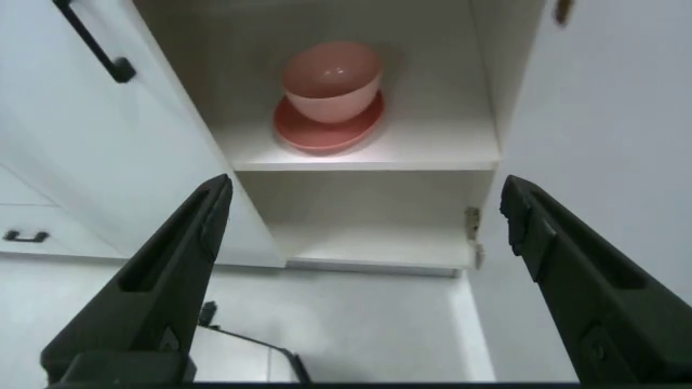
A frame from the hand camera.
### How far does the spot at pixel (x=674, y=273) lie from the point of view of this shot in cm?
Looking through the camera, the spot at pixel (x=674, y=273) is about 19.0 centimeters away.

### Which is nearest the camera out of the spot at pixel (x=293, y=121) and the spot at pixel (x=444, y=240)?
Of the two, the spot at pixel (x=293, y=121) and the spot at pixel (x=444, y=240), the one nearest the camera is the spot at pixel (x=293, y=121).

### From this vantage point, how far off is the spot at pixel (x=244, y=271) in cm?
The z-distance from the camera to the spot at pixel (x=244, y=271) is 86.2 centimeters.

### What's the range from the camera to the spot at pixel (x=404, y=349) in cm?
Along the camera's viewing axis, the spot at pixel (x=404, y=349) is 70.8 centimeters out.

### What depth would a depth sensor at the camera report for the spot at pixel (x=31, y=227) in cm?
Relative to the camera, the spot at pixel (x=31, y=227) sits at a depth of 73.5 centimeters.

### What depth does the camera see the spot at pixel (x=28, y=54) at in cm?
The spot at pixel (x=28, y=54) sits 34.9 centimeters from the camera.

